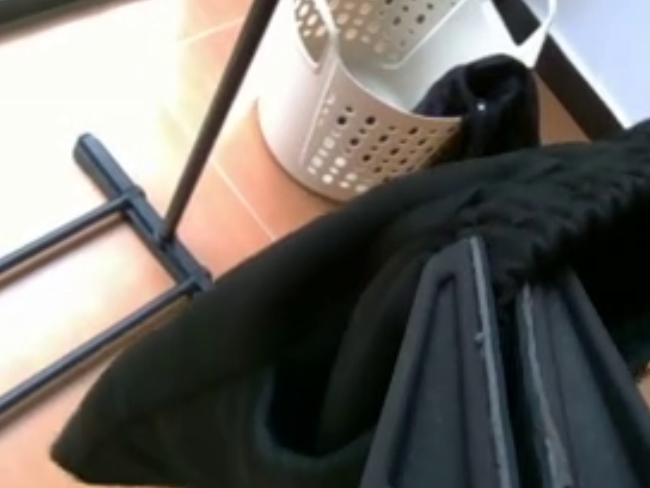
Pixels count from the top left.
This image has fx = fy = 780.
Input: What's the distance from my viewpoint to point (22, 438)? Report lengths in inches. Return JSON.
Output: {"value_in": 41}
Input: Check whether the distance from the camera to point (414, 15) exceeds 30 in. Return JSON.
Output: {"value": true}
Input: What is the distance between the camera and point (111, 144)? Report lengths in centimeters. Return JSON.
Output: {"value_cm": 128}
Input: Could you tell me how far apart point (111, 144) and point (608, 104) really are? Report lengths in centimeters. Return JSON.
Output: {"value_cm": 107}
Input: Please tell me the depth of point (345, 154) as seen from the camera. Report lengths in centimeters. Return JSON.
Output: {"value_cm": 124}
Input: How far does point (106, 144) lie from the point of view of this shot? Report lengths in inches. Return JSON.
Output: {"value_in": 50}
